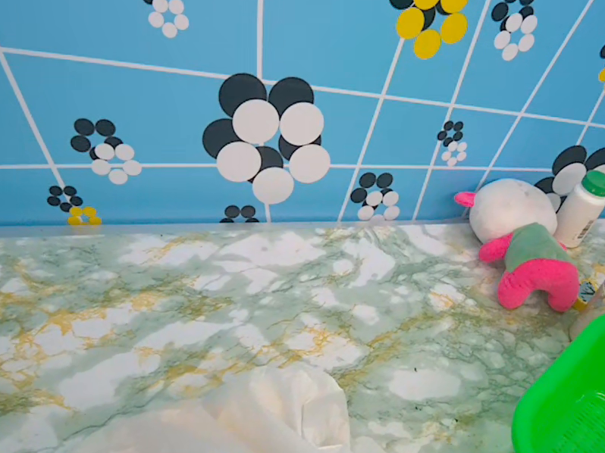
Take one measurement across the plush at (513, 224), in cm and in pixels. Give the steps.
Real size ≈ 16.1 cm
Endpoints: (495, 181), (542, 291)
Size in pixels = √((542 - 495)² + (291 - 181)²) = 120 px
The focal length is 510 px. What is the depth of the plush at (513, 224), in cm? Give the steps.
Depth = focal length · real size / size in pixels = 510 · 16.1 / 120 = 68.4 cm
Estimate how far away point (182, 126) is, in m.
0.59
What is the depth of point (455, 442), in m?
0.52
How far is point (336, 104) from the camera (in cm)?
61.6
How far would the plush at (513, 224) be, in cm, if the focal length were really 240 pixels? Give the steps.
Depth = focal length · real size / size in pixels = 240 · 16.1 / 120 = 32.2 cm
